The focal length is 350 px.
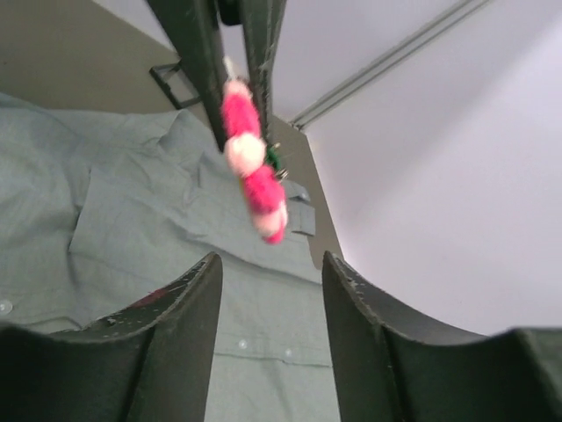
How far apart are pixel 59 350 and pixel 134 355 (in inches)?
0.66

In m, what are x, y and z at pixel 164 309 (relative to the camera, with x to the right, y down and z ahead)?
(-0.030, 0.024, 0.087)

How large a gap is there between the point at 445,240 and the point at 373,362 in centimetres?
65.8

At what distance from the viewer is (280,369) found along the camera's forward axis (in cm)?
45.2

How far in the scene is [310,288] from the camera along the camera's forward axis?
0.57 m

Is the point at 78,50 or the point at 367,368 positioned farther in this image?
the point at 78,50

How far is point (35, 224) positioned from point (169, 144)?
0.20 meters

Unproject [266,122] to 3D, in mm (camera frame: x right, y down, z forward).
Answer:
(-6, -36, 136)

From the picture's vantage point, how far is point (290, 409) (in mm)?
435

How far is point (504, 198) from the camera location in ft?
2.00

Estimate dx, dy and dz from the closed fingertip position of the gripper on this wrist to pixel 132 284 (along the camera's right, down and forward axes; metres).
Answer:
(-0.142, 0.049, 0.187)

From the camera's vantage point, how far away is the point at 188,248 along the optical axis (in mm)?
415

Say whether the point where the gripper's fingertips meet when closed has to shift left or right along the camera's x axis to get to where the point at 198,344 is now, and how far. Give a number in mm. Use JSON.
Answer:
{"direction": "left", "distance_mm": 20}

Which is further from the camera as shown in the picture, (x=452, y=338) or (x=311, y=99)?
(x=311, y=99)

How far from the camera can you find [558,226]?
21.86 inches

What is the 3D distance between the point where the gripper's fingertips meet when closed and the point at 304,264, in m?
0.47

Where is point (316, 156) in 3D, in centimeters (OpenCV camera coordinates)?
(9.1, -14.7, 87.8)

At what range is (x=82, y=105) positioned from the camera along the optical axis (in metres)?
0.39

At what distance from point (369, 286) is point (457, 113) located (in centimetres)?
70.1

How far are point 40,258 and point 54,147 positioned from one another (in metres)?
0.11

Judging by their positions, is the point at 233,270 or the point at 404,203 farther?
the point at 404,203

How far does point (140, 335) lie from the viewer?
0.07m

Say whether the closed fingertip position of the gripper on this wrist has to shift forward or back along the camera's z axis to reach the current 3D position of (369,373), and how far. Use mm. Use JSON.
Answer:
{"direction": "back", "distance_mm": 75}

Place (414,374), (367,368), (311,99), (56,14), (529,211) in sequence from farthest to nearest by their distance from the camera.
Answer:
(311,99), (529,211), (56,14), (367,368), (414,374)

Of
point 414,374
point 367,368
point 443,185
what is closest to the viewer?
point 414,374

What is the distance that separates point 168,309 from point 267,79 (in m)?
0.09

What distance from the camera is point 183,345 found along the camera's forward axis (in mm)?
83
